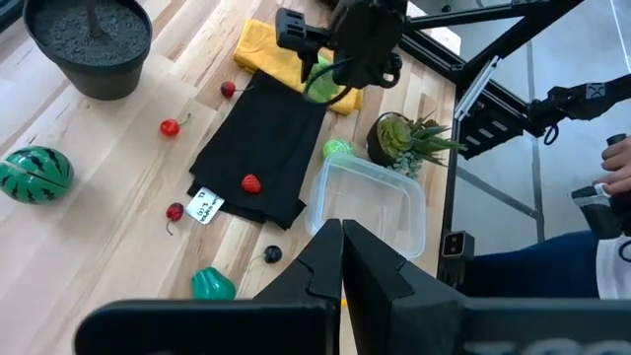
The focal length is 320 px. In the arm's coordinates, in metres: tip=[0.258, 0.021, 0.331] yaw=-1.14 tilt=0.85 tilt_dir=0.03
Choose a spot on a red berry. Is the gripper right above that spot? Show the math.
Red berry: at (250, 183)
Going straight down, the gripper lands at: (216, 297)
Offset right in the image: about 0.028 m
Offset up in the image: about 0.152 m
Image right, in the arm's axes = (cos(yaw), sin(yaw)) = (cos(-1.14), sin(-1.14)) = (0.418, -0.909)
Image up, in the arm's axes = (-sin(yaw), cos(yaw)) = (0.909, 0.418)
Move = offset right * image right + offset up * image up = 0.028 * (0.418, -0.909) + 0.152 * (0.909, 0.418) = (0.150, 0.038) m
Target = tip + move = (0.258, 0.021) + (0.150, 0.038) = (0.408, 0.059) m
Distance to move = sqrt(0.150^2 + 0.038^2) = 0.155 m
Lined up (within 0.02 m)? 0.155 >= 0.02, so no
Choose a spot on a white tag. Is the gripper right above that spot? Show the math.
White tag: at (204, 205)
Going straight down, the gripper lands at: (216, 297)
Offset right in the image: about -0.030 m
Offset up in the image: about 0.117 m
Image right, in the arm's axes = (cos(yaw), sin(yaw)) = (cos(-1.14), sin(-1.14)) = (0.418, -0.909)
Image up, in the arm's axes = (-sin(yaw), cos(yaw)) = (0.909, 0.418)
Move = offset right * image right + offset up * image up = -0.030 * (0.418, -0.909) + 0.117 * (0.909, 0.418) = (0.094, 0.076) m
Target = tip + move = (0.258, 0.021) + (0.094, 0.076) = (0.352, 0.097) m
Distance to move = sqrt(0.094^2 + 0.076^2) = 0.121 m
Lined up (within 0.02 m)? 0.121 >= 0.02, so no
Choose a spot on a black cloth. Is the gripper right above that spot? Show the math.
Black cloth: at (261, 143)
Going straight down, the gripper lands at: (216, 297)
Offset right in the image: about 0.041 m
Offset up in the image: about 0.226 m
Image right, in the arm's axes = (cos(yaw), sin(yaw)) = (cos(-1.14), sin(-1.14)) = (0.418, -0.909)
Image up, in the arm's axes = (-sin(yaw), cos(yaw)) = (0.909, 0.418)
Move = offset right * image right + offset up * image up = 0.041 * (0.418, -0.909) + 0.226 * (0.909, 0.418) = (0.223, 0.057) m
Target = tip + move = (0.258, 0.021) + (0.223, 0.057) = (0.481, 0.078) m
Distance to move = sqrt(0.223^2 + 0.057^2) = 0.230 m
Lined up (within 0.02 m)? 0.230 >= 0.02, so no
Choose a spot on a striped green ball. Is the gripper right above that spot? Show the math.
Striped green ball: at (35, 169)
Going straight down, the gripper lands at: (216, 297)
Offset right in the image: about -0.201 m
Offset up in the image: about 0.116 m
Image right, in the arm's axes = (cos(yaw), sin(yaw)) = (cos(-1.14), sin(-1.14)) = (0.418, -0.909)
Image up, in the arm's axes = (-sin(yaw), cos(yaw)) = (0.909, 0.418)
Move = offset right * image right + offset up * image up = -0.201 * (0.418, -0.909) + 0.116 * (0.909, 0.418) = (0.021, 0.231) m
Target = tip + move = (0.258, 0.021) + (0.021, 0.231) = (0.279, 0.252) m
Distance to move = sqrt(0.021^2 + 0.231^2) = 0.232 m
Lined up (within 0.02 m)? 0.232 >= 0.02, so no
